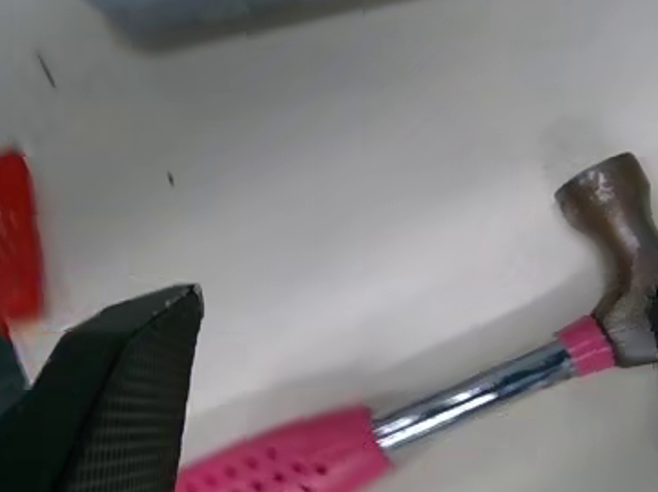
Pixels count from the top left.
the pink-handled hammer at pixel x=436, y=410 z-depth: 0.16 meters
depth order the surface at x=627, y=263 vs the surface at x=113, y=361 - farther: The surface at x=627, y=263
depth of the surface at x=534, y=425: 0.16 meters
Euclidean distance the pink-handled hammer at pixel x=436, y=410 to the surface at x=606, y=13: 0.10 meters
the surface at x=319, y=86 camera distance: 0.18 meters
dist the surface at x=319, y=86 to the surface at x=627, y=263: 0.08 meters
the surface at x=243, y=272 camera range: 0.18 meters
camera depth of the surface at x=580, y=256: 0.16 meters
